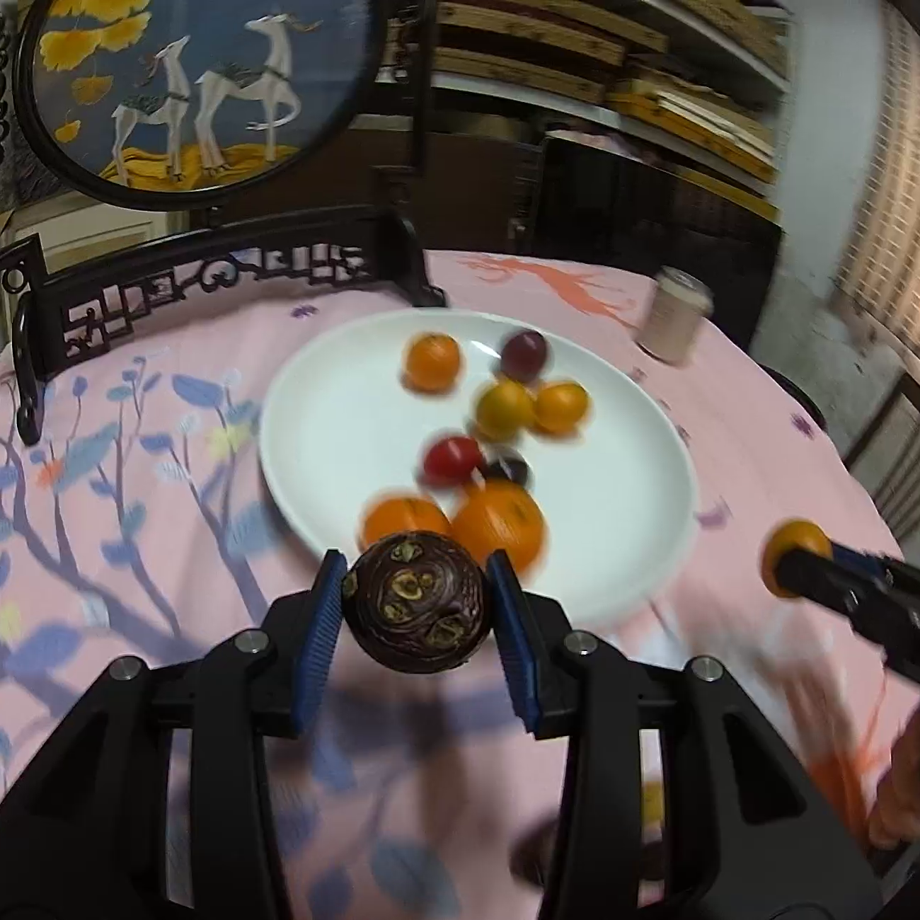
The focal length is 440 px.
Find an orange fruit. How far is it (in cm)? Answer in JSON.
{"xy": [498, 515], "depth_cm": 18.1}
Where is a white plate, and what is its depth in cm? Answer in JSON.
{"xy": [345, 436], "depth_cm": 26.0}
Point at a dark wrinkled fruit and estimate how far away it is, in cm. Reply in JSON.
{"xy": [415, 608], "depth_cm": 10.2}
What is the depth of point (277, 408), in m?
0.23
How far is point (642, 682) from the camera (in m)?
0.07
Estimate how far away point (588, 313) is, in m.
0.46
